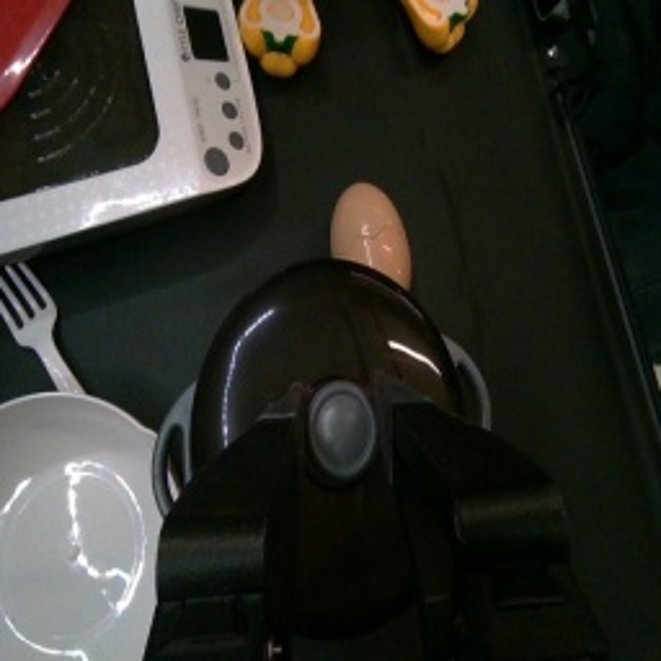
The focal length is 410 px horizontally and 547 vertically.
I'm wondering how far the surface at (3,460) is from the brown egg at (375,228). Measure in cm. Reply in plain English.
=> The vector from the brown egg at (375,228) to the surface at (3,460) has a length of 22.5 cm.
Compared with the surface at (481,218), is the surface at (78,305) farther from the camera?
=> no
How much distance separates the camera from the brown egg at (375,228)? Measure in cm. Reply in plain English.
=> Relative to the camera, the brown egg at (375,228) sits at a depth of 25.5 cm.
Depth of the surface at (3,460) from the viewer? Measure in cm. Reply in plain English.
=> The surface at (3,460) lies at roughly 20.6 cm from the camera.
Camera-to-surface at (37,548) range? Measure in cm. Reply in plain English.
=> The estimated depth of the surface at (37,548) from the camera is 21.3 cm.
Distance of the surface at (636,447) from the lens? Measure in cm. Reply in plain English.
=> Along the camera's viewing axis, the surface at (636,447) is 30.8 cm out.
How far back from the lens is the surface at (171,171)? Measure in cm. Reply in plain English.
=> The camera sees the surface at (171,171) at a depth of 22.8 cm.
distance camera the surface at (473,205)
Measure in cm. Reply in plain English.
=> The scene depth at the surface at (473,205) is 30.7 cm.
